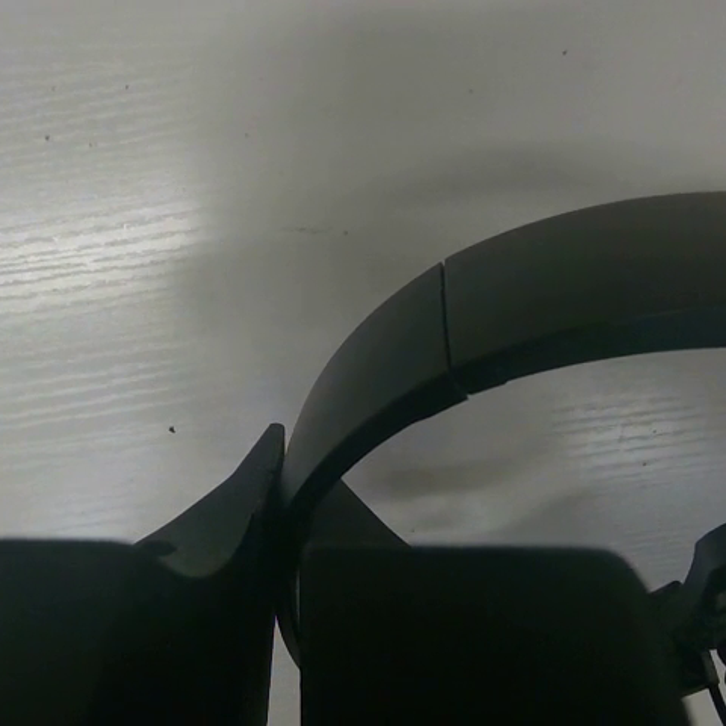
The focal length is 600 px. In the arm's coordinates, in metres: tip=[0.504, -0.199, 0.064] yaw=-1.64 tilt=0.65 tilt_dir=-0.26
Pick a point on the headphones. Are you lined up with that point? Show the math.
Headphones: at (675, 271)
Where the gripper would land, going straight down: (279, 385)
Error right in the image ≈ 0.032 m
Error up in the image ≈ 0.047 m
Image right, in the arm's axes = (cos(yaw), sin(yaw)) = (cos(-1.64), sin(-1.64)) = (-0.069, -0.998)
Image up, in the arm's axes = (-sin(yaw), cos(yaw)) = (0.998, -0.069)
Move = error right · image right + error up · image up = 0.032 · (-0.069, -0.998) + 0.047 · (0.998, -0.069) = (0.045, -0.035) m
Goal = tip + move = (0.504, -0.199) + (0.045, -0.035) = (0.549, -0.234) m
Distance to move = √(0.045² + (-0.035)²) = 0.057 m
Lined up (within 0.02 m)? 0.057 ≥ 0.02, so no
